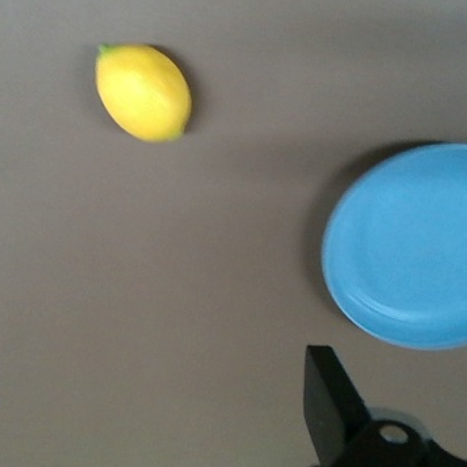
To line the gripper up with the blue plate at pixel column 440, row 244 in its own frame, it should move 24.1 centimetres right and 3.0 centimetres down.
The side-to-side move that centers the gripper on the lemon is 2.2 centimetres left.
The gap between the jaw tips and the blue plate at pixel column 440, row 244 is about 39.0 centimetres.
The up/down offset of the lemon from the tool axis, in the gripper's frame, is 10.5 centimetres up.
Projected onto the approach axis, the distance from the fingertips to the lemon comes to 24.5 centimetres.
